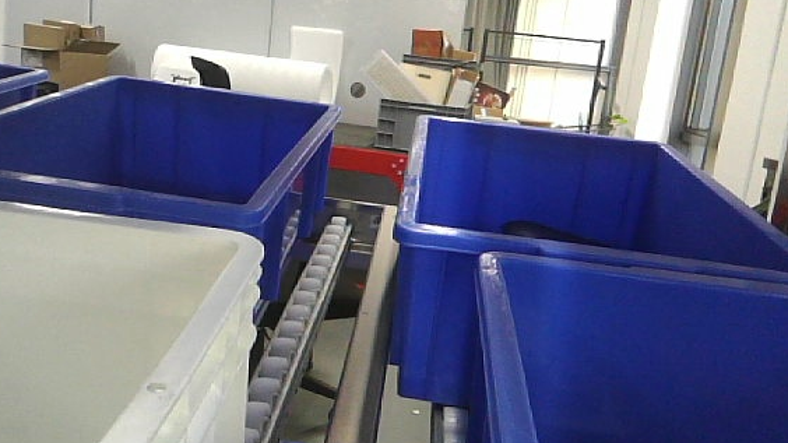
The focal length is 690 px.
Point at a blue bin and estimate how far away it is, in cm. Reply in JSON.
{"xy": [115, 146], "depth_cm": 107.3}
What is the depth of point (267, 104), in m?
1.068
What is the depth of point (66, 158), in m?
0.926
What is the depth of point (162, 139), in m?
1.086
